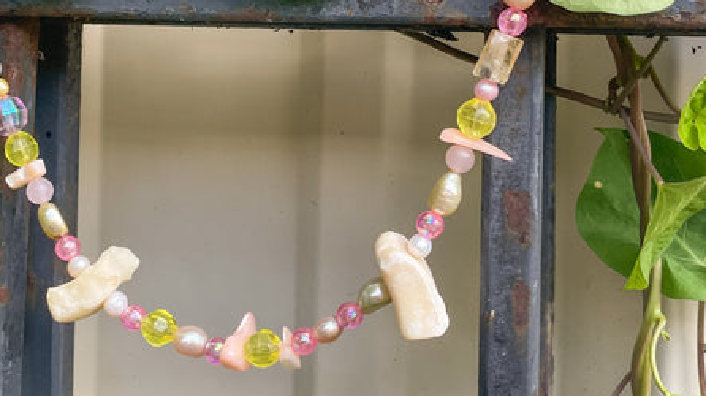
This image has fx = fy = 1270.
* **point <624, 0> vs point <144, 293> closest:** point <624, 0>
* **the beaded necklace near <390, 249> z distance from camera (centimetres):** 29.9
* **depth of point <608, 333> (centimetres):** 35.7
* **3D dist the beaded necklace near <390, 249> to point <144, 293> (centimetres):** 11.1
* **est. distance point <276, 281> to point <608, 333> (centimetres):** 9.6
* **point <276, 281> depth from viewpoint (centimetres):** 37.6
